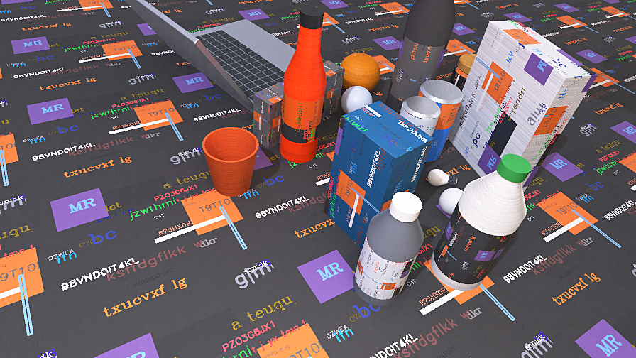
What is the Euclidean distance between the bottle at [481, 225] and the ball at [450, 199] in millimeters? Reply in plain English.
I get 149 millimeters.
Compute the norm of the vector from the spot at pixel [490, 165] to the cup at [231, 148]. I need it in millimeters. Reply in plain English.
About 403 millimeters.
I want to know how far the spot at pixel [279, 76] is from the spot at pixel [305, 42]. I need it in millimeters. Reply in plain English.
~289 millimeters
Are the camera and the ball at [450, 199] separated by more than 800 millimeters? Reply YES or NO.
NO.
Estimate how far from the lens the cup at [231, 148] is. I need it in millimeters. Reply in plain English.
Estimated at 621 millimeters.
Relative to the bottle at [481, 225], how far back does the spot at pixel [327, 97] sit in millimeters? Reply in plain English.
The spot at pixel [327, 97] sits 284 millimeters further back.
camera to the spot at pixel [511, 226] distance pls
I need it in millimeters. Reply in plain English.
I'd say 454 millimeters.
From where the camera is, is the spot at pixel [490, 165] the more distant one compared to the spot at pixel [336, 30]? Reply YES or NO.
NO.
